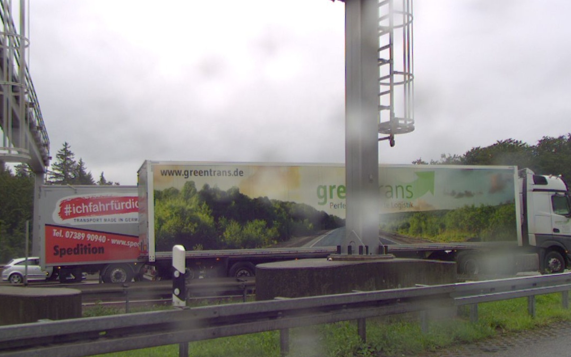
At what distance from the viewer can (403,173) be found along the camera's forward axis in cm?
1864

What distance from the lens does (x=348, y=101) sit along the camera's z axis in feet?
31.8

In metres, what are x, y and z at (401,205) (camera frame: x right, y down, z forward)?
(3.91, 0.92, 18.53)

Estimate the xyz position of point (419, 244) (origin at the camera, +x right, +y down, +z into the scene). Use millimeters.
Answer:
(4508, 2178, 18477)

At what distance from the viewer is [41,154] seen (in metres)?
27.1

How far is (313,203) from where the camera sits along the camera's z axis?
1725 cm

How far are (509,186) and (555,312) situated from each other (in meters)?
11.5

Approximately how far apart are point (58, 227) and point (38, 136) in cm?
813

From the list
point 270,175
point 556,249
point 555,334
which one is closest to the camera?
point 555,334

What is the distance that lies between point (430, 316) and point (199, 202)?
8.78 meters

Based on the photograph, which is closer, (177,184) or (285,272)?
(285,272)

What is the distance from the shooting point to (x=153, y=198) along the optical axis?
50.1 feet

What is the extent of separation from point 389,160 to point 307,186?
317cm

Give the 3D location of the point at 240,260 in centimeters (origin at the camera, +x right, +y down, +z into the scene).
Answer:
(-140, 245, 1612)

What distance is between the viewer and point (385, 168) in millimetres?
18392

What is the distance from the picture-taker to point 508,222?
20.1 meters

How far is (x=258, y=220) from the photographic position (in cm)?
1645

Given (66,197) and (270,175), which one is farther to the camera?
(66,197)

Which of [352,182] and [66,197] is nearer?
[352,182]

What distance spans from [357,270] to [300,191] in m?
8.65

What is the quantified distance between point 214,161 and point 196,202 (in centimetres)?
137

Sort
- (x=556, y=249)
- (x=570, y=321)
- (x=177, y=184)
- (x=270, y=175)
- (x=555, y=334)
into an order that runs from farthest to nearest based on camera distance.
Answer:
(x=556, y=249) > (x=270, y=175) > (x=177, y=184) > (x=570, y=321) > (x=555, y=334)

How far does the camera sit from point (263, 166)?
16734mm
